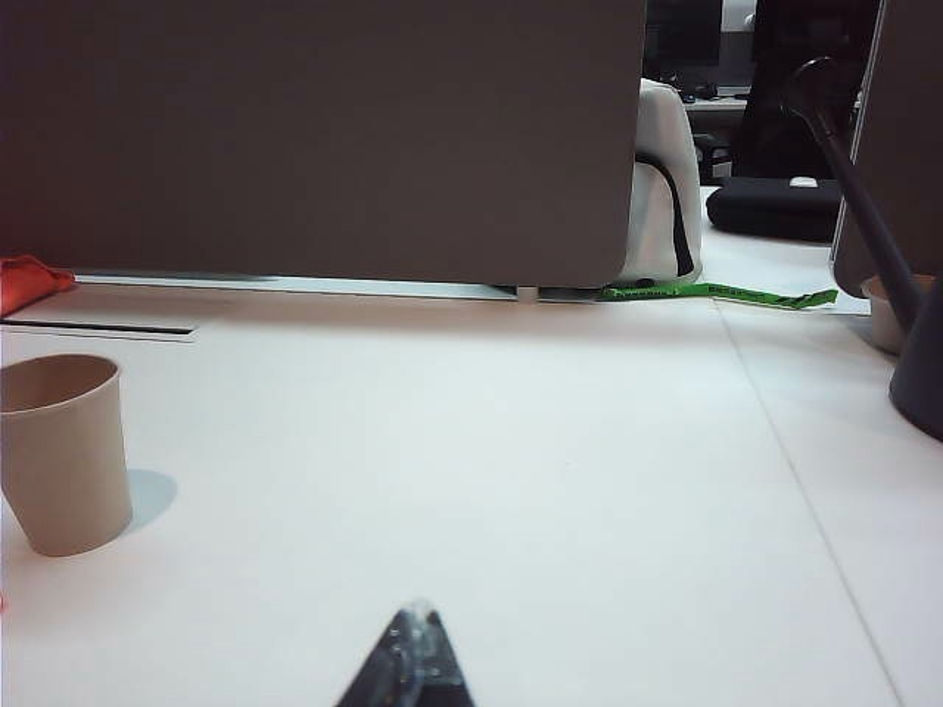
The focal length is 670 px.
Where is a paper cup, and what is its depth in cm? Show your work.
Position in the image: (64, 472)
Opposite edges: (53, 355), (71, 553)
Span in the image = √((71 − 53)² + (553 − 355)²) = 199 px
Actual span ≈ 11.1 cm
Depth = focal length × actual span / span in the image = 670 × 11.1 / 199 = 37.4 cm
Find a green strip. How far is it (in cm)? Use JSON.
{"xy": [705, 287], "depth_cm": 73.4}
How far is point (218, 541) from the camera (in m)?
0.375
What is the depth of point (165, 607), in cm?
33.0
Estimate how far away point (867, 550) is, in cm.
36.3
